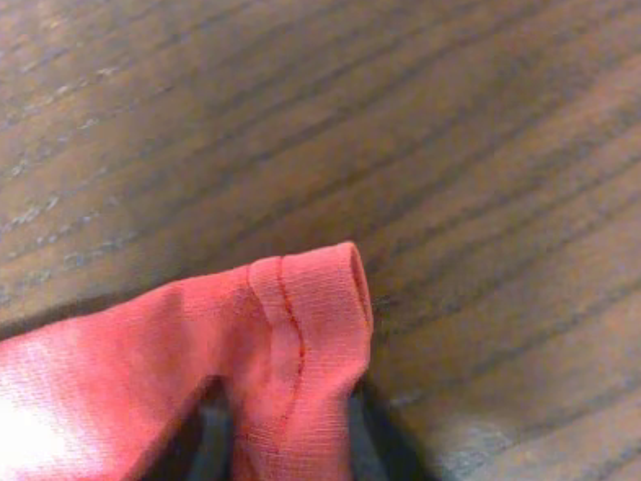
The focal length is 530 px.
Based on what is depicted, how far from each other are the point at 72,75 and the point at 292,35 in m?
0.043

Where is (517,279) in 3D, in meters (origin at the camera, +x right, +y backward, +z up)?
(0.035, -0.098, -0.007)

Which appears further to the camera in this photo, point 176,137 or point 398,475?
point 176,137

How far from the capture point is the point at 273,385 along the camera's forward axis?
9.2 centimetres

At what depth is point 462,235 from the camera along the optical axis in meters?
0.097

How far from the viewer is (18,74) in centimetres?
9.7

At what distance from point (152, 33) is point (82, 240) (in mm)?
42

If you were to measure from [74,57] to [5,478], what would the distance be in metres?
0.079

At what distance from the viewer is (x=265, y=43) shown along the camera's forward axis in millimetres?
96

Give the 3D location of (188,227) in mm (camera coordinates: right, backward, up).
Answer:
(-25, -98, 2)

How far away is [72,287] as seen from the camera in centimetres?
9.9

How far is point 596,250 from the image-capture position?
9.7cm

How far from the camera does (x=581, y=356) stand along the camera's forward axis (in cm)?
9.8

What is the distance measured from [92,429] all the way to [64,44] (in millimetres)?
71

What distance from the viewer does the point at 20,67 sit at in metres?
0.097

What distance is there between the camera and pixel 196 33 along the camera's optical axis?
0.096 meters

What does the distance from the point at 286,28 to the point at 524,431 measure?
0.085 m

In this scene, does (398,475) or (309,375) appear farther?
(309,375)

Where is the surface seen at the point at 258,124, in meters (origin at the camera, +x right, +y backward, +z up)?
(-0.012, -0.097, 0.021)

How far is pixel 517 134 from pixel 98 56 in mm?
79

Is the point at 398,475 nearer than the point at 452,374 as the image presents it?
Yes
